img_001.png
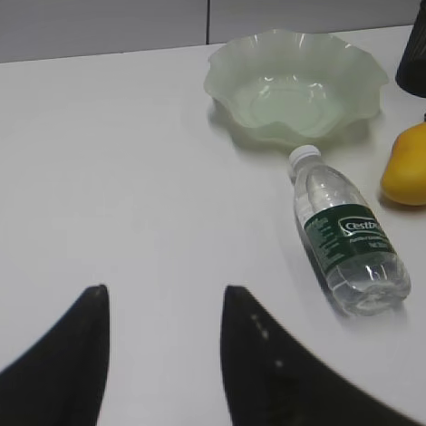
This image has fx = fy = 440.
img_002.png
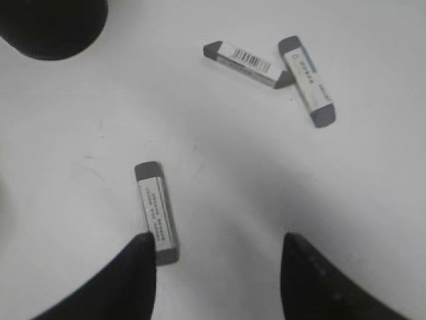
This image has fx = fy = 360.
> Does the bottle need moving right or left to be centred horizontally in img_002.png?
right
